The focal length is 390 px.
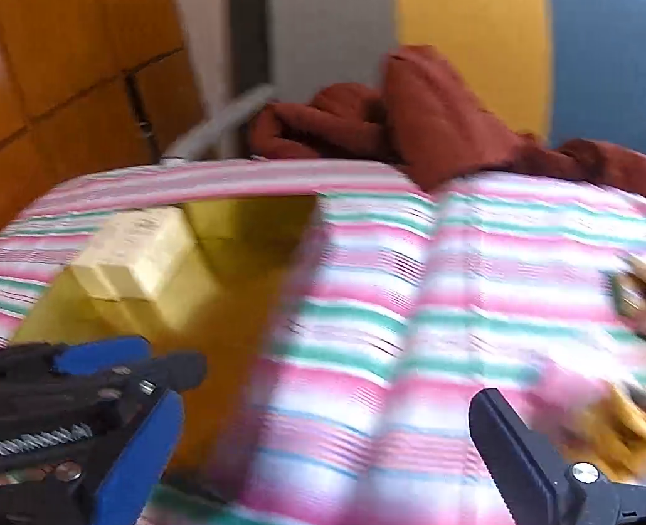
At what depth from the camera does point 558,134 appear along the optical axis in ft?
2.631

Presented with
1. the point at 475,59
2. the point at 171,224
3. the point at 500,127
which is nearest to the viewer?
the point at 171,224

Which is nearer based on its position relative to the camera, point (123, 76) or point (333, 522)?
point (333, 522)

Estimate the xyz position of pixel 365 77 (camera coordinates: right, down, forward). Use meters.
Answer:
(0.110, -0.487, 0.929)

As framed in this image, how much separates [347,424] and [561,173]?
0.471m

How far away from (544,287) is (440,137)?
0.731 feet

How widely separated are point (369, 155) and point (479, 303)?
313 millimetres

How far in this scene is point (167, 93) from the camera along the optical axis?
126.0 cm

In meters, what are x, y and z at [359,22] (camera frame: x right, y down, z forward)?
(0.093, -0.623, 0.860)

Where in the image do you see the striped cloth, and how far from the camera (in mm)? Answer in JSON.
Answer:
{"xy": [391, 294], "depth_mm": 327}

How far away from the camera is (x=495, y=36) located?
2.455 ft

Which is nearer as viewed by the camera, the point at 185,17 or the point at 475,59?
the point at 475,59

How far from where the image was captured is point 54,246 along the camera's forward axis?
52.2 centimetres

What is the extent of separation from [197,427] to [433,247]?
26.9cm

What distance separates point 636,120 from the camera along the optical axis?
682mm

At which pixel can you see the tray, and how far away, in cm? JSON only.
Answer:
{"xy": [227, 319], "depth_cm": 33.3}

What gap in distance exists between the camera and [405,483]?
19.9 cm

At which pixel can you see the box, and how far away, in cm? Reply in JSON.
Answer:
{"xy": [140, 256], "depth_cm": 35.0}

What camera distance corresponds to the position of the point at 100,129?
1009 millimetres

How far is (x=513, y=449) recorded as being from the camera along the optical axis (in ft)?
0.267
